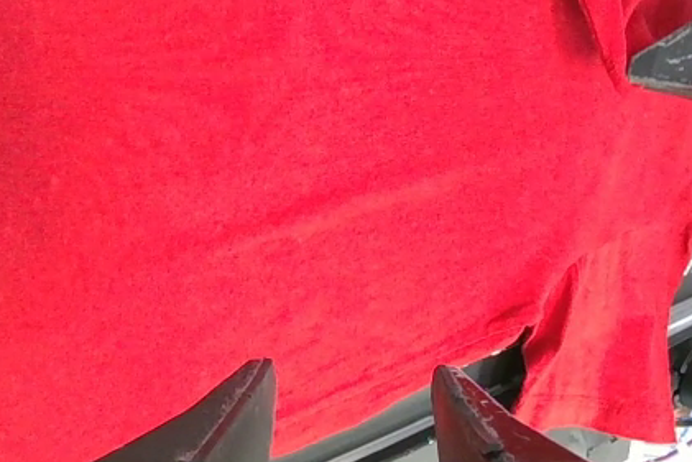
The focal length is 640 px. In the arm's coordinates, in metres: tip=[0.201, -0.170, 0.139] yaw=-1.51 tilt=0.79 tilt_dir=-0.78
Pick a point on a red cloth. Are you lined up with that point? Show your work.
Red cloth: pixel (163, 138)
Where the gripper would land if lowered straight down: (154, 244)
Offset right in the image ≈ 0.007 m
Offset up in the image ≈ 0.040 m
Image right, in the arm's axes = (cos(yaw), sin(yaw)) = (cos(-1.51), sin(-1.51)) = (0.061, -0.998)
Image up, in the arm's axes = (-sin(yaw), cos(yaw)) = (0.998, 0.061)
Move = offset right * image right + offset up * image up = 0.007 * (0.061, -0.998) + 0.040 * (0.998, 0.061) = (0.040, -0.005) m
Target = tip + move = (0.201, -0.170) + (0.040, -0.005) = (0.241, -0.175) m
Length of the move = sqrt(0.040^2 + (-0.005)^2) = 0.040 m
Lined up (within 0.02 m)? 0.040 >= 0.02, so no
